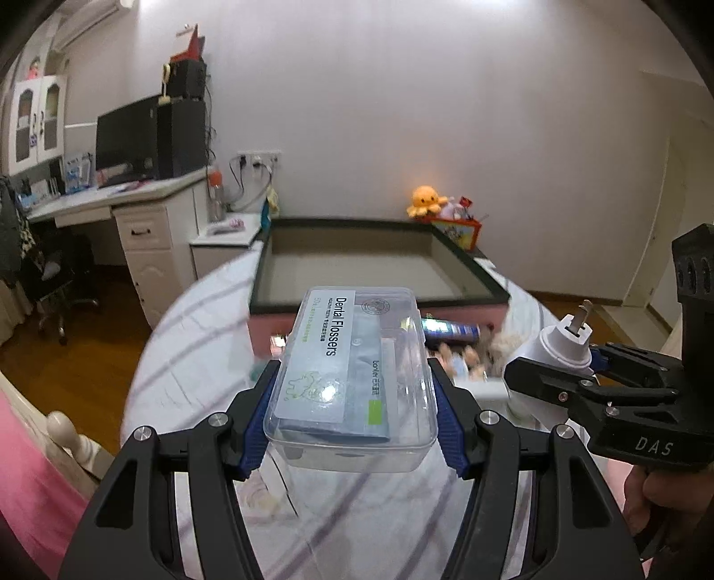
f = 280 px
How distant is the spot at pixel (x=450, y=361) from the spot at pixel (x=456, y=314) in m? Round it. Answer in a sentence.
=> distance from the spot at pixel (x=456, y=314) to the spot at pixel (x=450, y=361) is roughly 0.06 m
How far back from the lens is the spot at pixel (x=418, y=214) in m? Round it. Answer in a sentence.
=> Seen from the camera, the spot at pixel (x=418, y=214) lies at a depth of 1.27 m.
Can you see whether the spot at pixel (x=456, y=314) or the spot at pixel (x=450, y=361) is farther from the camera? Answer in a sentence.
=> Comparing the spot at pixel (x=456, y=314) with the spot at pixel (x=450, y=361), the object at greater depth is the spot at pixel (x=456, y=314).
